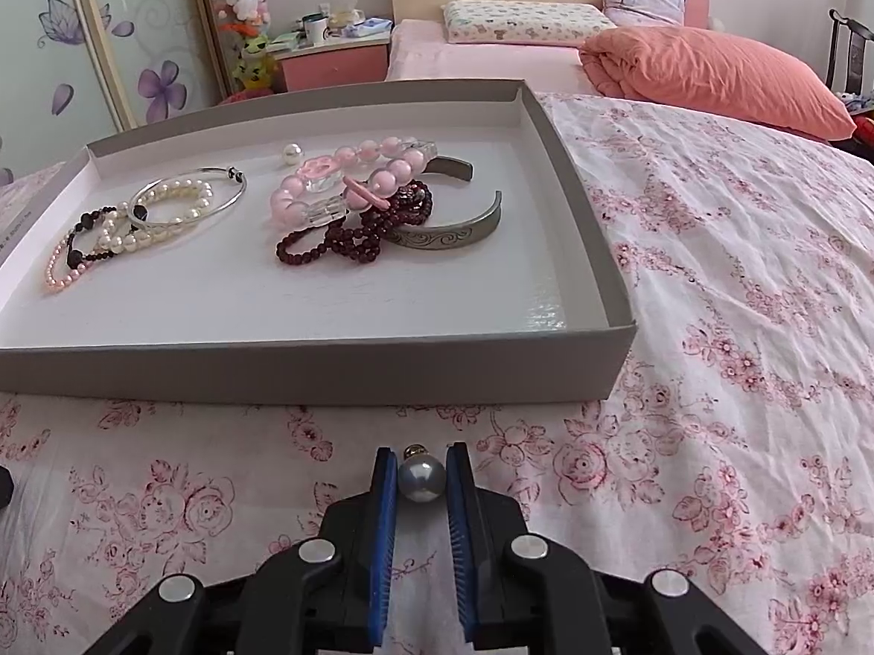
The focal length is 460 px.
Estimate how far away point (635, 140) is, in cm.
25.6
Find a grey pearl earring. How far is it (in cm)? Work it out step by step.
Location: (421, 479)
Endpoints: (421, 445), (421, 502)
Apparent size = 502 - 445 = 57 px
Physical size: about 1.5 cm
Distance from the camera = focal length * physical size / apparent size = 460 * 1.5 / 57 = 12.1 cm
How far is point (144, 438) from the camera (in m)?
0.139
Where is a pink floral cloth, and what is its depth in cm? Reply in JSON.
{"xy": [758, 347], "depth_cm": 14.6}
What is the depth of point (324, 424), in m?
0.140
